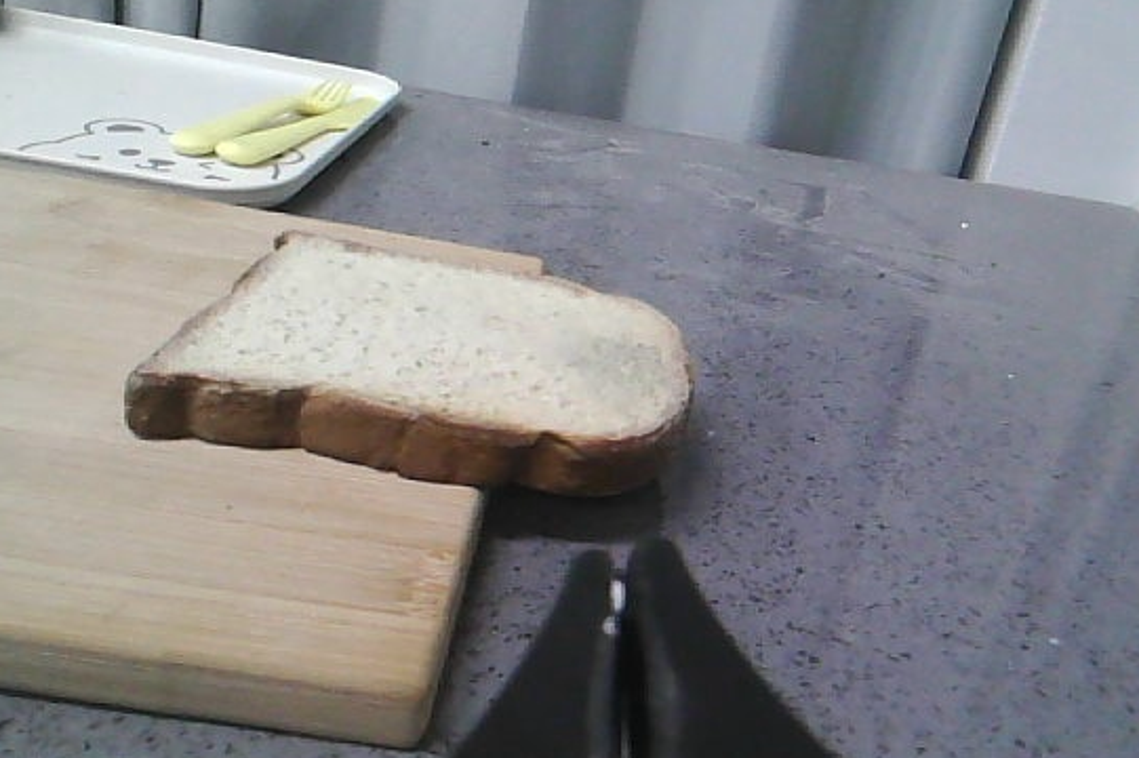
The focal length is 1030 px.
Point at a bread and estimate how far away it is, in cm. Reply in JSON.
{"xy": [426, 365], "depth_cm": 28.0}
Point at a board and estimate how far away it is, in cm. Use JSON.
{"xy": [135, 554], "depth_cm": 21.6}
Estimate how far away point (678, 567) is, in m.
0.106
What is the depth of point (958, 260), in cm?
56.3
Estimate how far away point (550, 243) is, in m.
0.480
